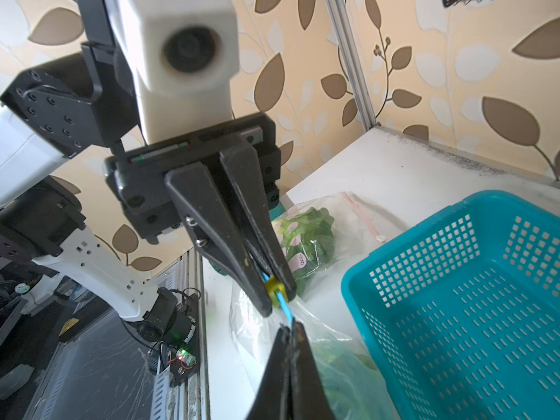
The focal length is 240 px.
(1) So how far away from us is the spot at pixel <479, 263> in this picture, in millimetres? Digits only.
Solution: 366
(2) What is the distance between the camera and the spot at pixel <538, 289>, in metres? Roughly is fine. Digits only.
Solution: 0.31
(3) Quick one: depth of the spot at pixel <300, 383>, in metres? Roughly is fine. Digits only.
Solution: 0.07
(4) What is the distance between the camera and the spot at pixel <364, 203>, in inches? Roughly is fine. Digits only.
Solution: 23
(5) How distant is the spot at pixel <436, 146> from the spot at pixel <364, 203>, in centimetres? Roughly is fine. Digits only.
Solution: 23
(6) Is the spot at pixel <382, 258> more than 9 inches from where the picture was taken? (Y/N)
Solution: Y
